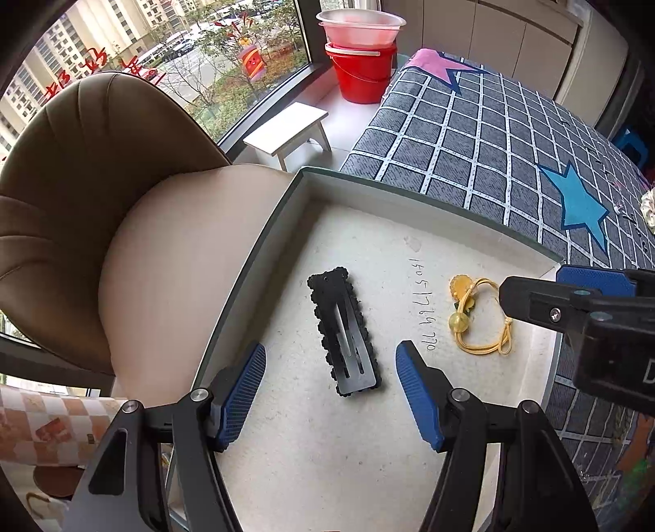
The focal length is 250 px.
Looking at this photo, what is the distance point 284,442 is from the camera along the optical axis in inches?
5.59

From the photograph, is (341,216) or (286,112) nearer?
(341,216)

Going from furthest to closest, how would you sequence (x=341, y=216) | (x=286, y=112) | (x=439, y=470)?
1. (x=286, y=112)
2. (x=341, y=216)
3. (x=439, y=470)

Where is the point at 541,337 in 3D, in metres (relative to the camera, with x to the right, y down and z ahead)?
(0.152, 0.042, 0.132)

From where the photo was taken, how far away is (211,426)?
2.50 inches

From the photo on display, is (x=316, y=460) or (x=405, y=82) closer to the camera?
(x=316, y=460)

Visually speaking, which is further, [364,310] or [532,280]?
[364,310]

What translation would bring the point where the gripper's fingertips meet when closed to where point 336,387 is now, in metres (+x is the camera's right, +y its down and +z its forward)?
(0.004, 0.033, 0.020)

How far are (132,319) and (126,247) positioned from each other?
16.3 centimetres

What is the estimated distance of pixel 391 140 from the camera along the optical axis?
8.52 inches

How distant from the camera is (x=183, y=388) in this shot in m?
0.282

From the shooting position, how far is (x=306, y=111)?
800mm

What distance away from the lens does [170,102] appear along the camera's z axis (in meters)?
0.293

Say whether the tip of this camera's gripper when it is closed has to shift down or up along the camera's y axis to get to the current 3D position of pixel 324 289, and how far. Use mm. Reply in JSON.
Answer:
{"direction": "up", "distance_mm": 28}

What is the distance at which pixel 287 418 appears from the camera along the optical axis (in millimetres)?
147

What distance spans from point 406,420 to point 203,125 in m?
1.043

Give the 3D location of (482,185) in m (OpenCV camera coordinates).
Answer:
(0.140, -0.086, 0.191)

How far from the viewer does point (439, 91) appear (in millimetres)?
245

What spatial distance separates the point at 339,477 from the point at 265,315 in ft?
0.410

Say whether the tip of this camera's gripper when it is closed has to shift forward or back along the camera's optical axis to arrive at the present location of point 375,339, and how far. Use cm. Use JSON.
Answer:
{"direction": "forward", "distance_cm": 2.7}

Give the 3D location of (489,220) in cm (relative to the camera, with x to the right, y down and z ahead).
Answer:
(10.6, -3.9, 14.1)

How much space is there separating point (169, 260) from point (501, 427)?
445 mm

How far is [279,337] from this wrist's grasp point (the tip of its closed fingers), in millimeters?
50

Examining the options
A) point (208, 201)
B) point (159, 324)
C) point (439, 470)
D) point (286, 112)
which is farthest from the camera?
point (286, 112)

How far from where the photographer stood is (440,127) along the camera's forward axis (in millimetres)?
219

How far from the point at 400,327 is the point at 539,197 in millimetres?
200

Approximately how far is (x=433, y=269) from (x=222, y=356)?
15.4 cm
